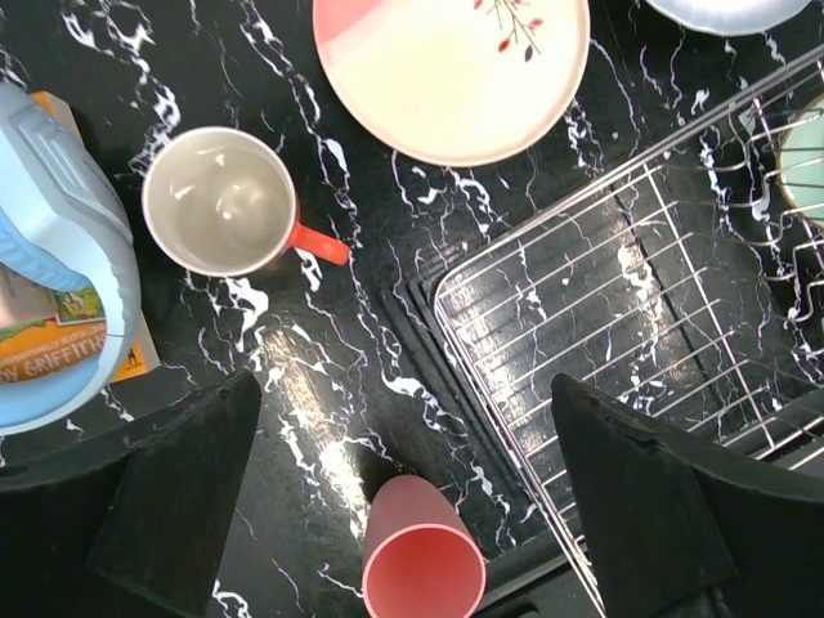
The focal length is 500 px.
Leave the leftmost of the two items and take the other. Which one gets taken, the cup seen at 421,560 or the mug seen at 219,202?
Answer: The cup
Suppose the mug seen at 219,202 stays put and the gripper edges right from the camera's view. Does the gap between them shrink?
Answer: No
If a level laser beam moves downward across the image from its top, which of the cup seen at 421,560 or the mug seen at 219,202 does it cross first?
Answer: The mug
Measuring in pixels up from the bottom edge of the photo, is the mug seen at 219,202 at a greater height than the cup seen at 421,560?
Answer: Yes
